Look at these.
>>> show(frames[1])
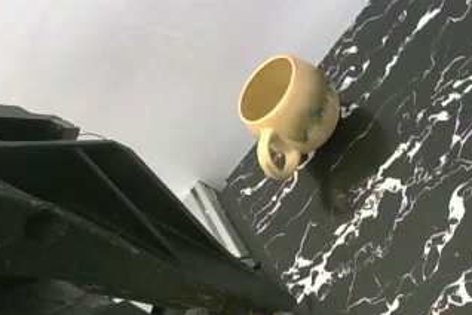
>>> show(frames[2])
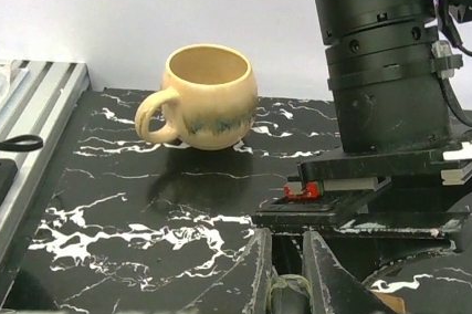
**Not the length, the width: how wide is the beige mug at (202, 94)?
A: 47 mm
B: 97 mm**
B

